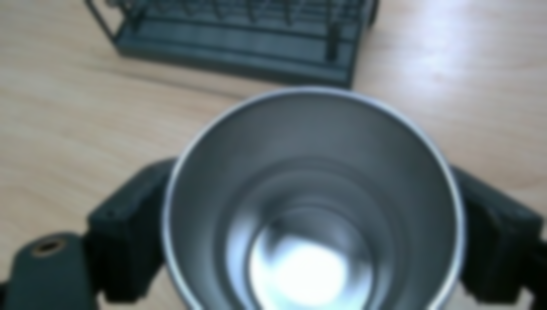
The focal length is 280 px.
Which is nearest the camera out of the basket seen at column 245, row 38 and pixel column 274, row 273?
Pixel column 274, row 273
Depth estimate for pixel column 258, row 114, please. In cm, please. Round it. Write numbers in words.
Nine centimetres
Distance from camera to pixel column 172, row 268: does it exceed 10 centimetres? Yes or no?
No
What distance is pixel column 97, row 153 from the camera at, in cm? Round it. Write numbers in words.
Twenty-one centimetres
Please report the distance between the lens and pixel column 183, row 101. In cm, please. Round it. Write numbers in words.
Twenty-three centimetres
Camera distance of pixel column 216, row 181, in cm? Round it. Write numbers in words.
Nine centimetres
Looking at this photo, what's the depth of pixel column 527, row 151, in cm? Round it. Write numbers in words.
Sixteen centimetres
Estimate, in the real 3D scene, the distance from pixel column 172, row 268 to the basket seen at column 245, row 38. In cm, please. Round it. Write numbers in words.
Twenty-one centimetres
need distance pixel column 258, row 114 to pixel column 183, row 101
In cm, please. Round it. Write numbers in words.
Sixteen centimetres
